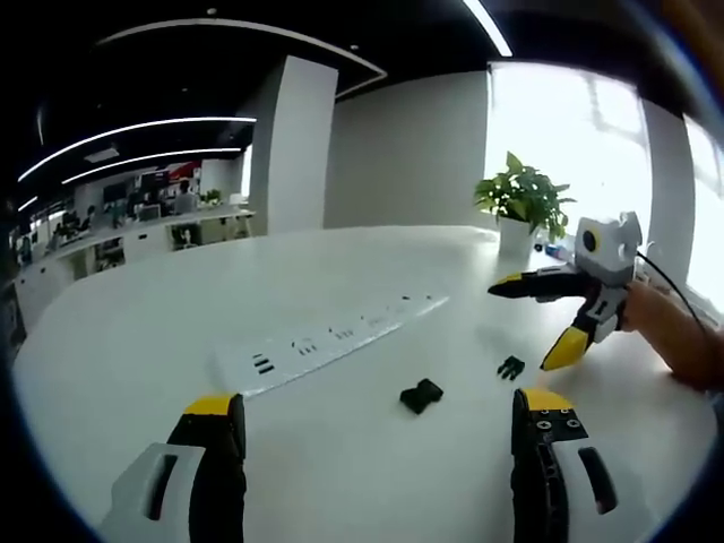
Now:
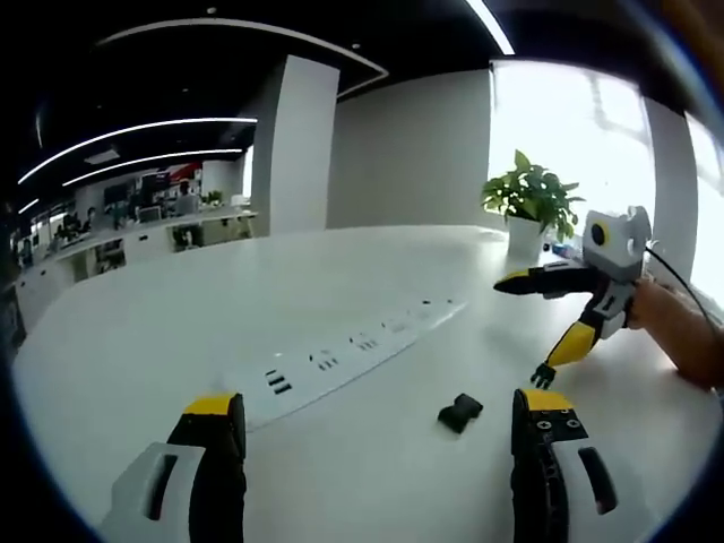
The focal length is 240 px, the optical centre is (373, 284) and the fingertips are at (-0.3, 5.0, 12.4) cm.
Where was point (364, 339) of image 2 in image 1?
[342, 330]
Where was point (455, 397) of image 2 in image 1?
[418, 381]
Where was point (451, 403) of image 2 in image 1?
[414, 386]
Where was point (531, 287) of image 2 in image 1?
[524, 291]
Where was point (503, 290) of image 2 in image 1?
[497, 293]
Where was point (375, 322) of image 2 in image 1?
[354, 315]
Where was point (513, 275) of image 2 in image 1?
[506, 279]
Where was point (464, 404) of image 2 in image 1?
[426, 388]
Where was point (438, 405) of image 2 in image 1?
[401, 389]
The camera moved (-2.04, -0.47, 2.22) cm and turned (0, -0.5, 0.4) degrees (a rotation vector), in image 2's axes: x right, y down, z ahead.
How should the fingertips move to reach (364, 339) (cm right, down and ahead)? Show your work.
In image 1: (342, 330)
Lens distortion: small
Without the rotation = (342, 330) rotated by (0, 0.5, -0.4) degrees = (344, 330)
Shift in x = 344 - 364 = -20 px
Pixels from centre = 344 - 373 = -29 px
Depth = (focal length · move right - pixels from centre · move ahead) / shift = (240 · (-2.04) - (-29) · 2.22) / (-20) = (-489.6 - (-64.38)) / (-20) = -425.22 / (-20) = 21.3 cm
Right of the camera ≈ -0.7 cm
Down from the camera ≈ 5.0 cm
Offset = (right, down, depth) - fingertips = (-0.7, 5.0, 21.3) - (-0.3, 5.0, 12.4) = (-0.4, 0.0, 8.9) cm
Between the fingers? no
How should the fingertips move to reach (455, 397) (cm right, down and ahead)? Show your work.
In image 1: (418, 381)
Lens distortion: too large to triangulate
Estimated depth ≈ 15.5 cm
Right of the camera ≈ 6.0 cm
Down from the camera ≈ 8.2 cm
Offset = (right, down, depth) - fingertips = (6.0, 8.2, 15.5) - (-0.3, 5.0, 12.4) = (6.3, 3.2, 3.1) cm
Between the fingers? no
